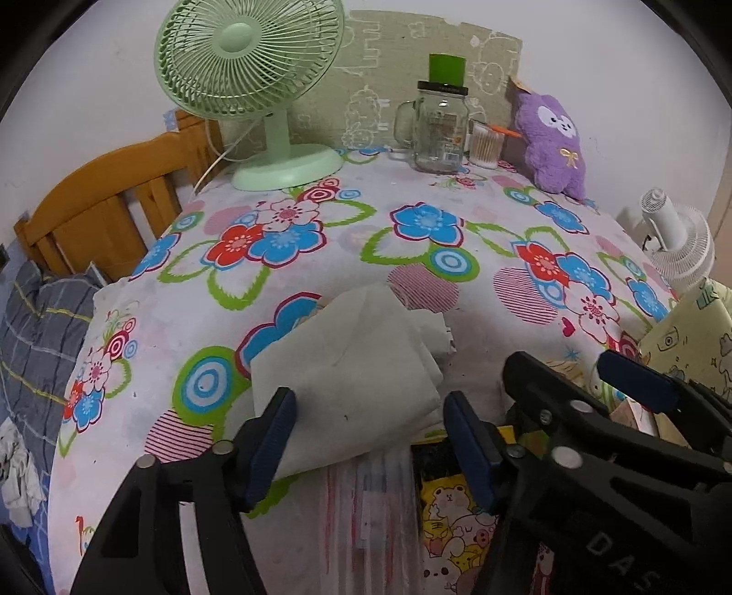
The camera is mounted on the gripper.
From the camera's viewpoint, the closer of the floral table at (x=320, y=256) and the cotton swab pot at (x=485, y=147) is the floral table.
Relative to the camera, the folded white cloth at (x=362, y=366) sits at a depth of 11 centimeters.
Of the green fan at (x=256, y=92) and the purple plush toy at (x=554, y=142), the shallower in depth is the green fan.
